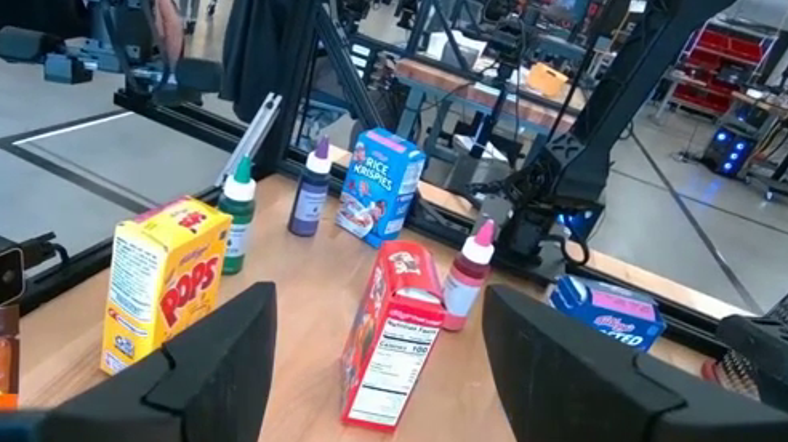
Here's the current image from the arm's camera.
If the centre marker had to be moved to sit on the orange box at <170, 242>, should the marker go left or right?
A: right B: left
B
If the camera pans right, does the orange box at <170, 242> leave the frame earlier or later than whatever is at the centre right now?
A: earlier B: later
A
